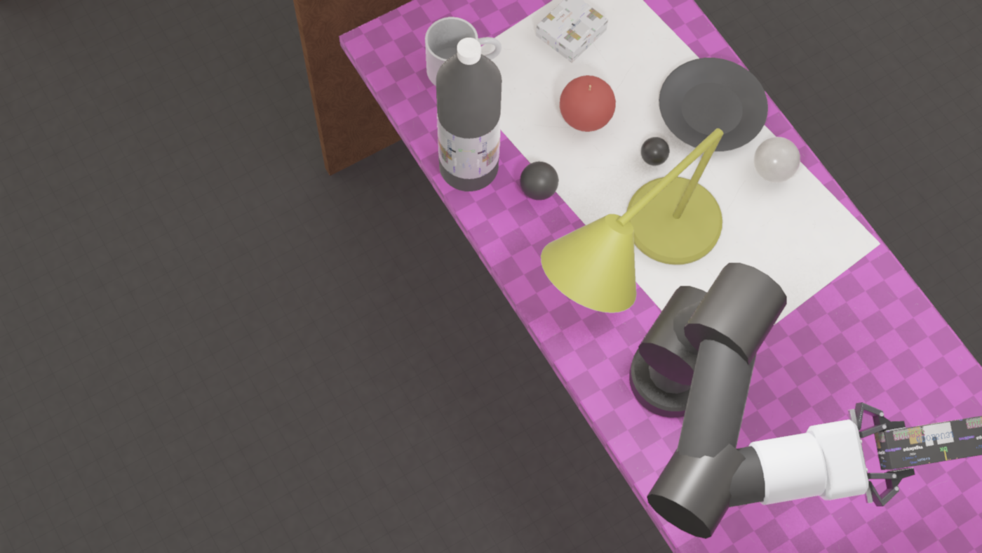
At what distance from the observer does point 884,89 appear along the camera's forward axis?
294.3 centimetres

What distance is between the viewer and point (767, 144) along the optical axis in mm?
2062

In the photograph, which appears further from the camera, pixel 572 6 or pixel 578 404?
pixel 572 6

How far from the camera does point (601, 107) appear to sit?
6.807 ft

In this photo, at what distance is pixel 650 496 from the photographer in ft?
5.490

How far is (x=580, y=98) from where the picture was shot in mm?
2073

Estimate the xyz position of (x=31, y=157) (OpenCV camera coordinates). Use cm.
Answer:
(-91.4, -23.7, 285.0)

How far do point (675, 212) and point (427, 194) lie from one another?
0.872 meters

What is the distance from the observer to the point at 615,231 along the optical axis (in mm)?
1799

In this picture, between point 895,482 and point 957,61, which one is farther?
point 957,61

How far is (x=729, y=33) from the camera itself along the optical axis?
299.4cm

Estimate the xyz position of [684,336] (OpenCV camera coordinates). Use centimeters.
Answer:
(23.9, 7.4, 176.1)

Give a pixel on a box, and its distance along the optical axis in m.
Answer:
(572, 28), 2.175 m

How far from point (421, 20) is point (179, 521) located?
3.294 ft

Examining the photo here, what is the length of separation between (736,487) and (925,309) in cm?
53.1

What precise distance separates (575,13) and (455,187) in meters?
0.340

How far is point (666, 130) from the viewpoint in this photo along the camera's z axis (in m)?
2.138

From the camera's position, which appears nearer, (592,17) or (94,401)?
(592,17)
